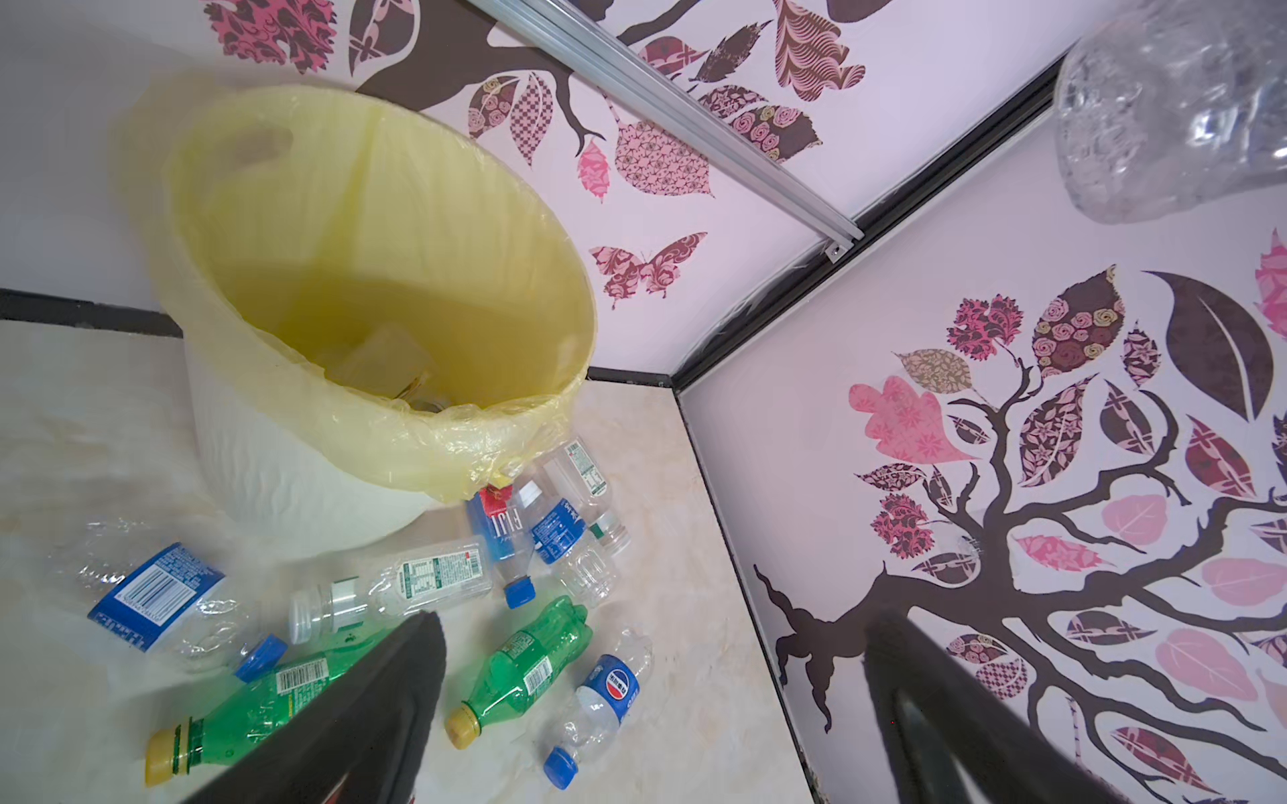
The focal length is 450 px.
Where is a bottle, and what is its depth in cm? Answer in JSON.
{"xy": [520, 671], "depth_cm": 43.5}
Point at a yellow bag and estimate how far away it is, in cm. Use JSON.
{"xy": [342, 236], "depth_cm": 40.8}
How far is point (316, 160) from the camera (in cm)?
34.3
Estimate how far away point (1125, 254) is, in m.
0.52
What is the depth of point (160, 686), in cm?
33.1
